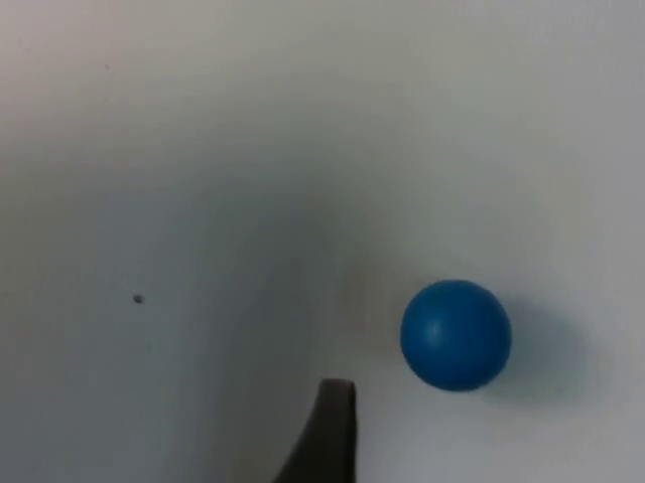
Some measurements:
Camera distance of point (x=605, y=380) (centimeters)?

Around 26.6 cm

Camera distance of point (x=353, y=159) (centimeters)?

Around 27.8 cm

Camera distance of point (x=21, y=103) (centimeters)?

Around 28.4 cm

Camera distance of point (x=227, y=68) (centimeters)?

Around 28.4 cm

Camera distance of point (x=163, y=270) (centimeters)?

Around 27.4 cm

Camera distance of point (x=259, y=59) (centimeters)?

Around 28.4 cm

